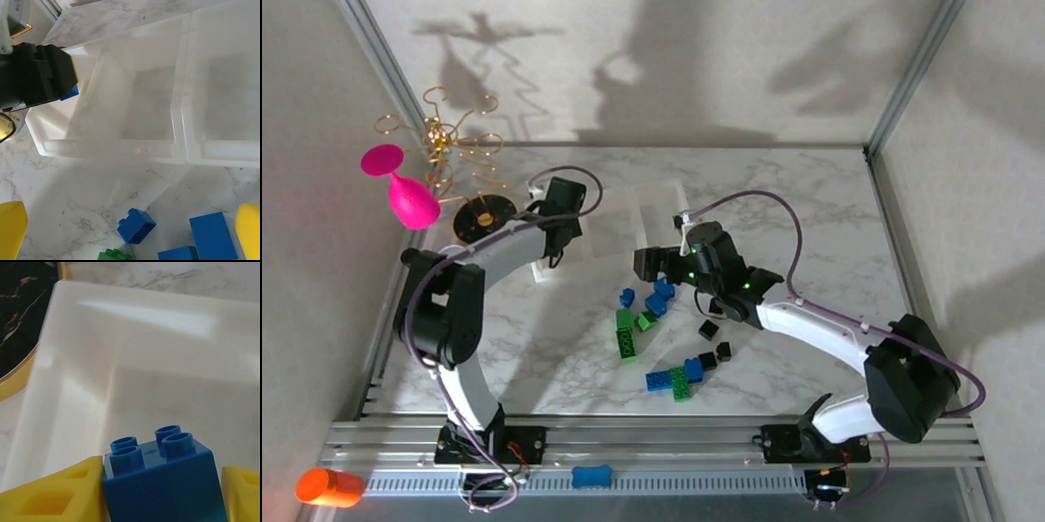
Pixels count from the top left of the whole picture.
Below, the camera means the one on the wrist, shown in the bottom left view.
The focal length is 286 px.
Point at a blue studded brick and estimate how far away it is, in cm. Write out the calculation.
Position in the image: (162, 496)
Opposite edges: (109, 514), (220, 491)
Size in the image = sqrt((220 - 109)^2 + (514 - 491)^2) = 113 px
True size ≈ 3.2 cm
Depth = focal length * true size / size in the image = 286 * 3.2 / 113 = 8.1 cm
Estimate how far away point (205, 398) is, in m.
0.180
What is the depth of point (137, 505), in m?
0.078
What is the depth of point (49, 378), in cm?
10.9
